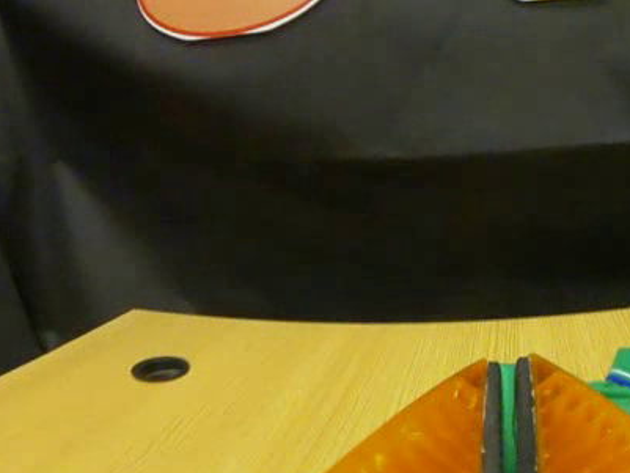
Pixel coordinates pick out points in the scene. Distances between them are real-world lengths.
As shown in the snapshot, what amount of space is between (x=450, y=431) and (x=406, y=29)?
1.694ft

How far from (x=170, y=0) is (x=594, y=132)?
60.9 centimetres

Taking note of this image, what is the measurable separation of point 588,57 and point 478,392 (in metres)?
0.468

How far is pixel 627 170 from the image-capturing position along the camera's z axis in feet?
1.439

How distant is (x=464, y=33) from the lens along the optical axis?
0.486 m

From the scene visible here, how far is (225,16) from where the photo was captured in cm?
61.5

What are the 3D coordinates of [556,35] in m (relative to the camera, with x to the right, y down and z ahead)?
(0.245, -0.242, 0.444)

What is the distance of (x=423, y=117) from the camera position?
53.0 centimetres

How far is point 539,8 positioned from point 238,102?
0.384 metres

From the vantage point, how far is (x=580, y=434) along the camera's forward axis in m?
0.097

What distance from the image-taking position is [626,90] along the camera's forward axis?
42.0 cm

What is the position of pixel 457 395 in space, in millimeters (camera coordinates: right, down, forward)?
(35, 49, 127)

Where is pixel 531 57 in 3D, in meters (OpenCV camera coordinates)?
(0.222, -0.216, 0.462)

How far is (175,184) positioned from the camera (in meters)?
0.699

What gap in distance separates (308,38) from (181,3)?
0.228 m

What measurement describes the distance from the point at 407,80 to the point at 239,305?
0.426 m

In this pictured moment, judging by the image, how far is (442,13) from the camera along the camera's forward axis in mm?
491

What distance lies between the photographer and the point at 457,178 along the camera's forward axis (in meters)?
0.525
